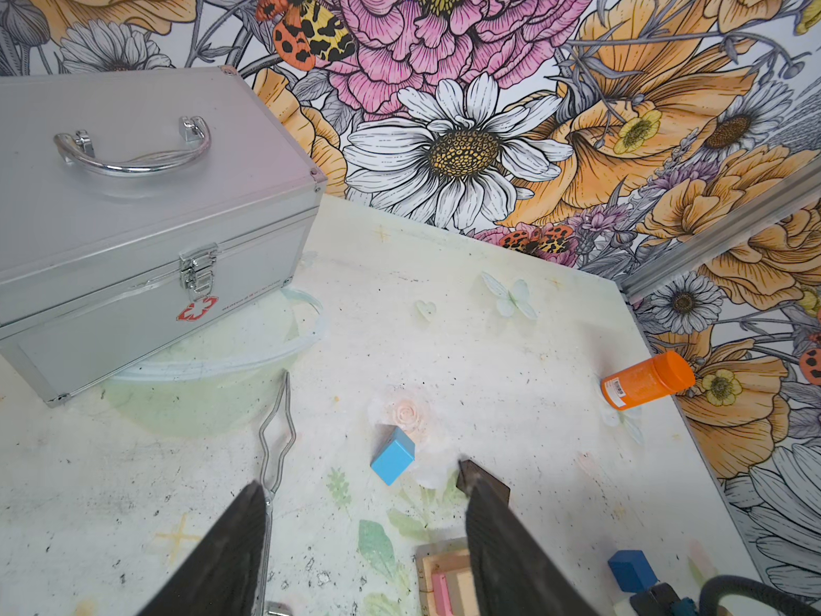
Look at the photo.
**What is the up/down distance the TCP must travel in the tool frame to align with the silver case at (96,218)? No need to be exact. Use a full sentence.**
The gripper-frame vertical offset from the gripper line to the silver case at (96,218) comes out to 3 cm up.

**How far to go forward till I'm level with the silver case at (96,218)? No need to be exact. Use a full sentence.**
Along the gripper's pointing direction, the silver case at (96,218) lies ahead of the fingertips by 16 cm.

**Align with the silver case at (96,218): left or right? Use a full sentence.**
Horizontally, the silver case at (96,218) is offset from the gripper to the left.

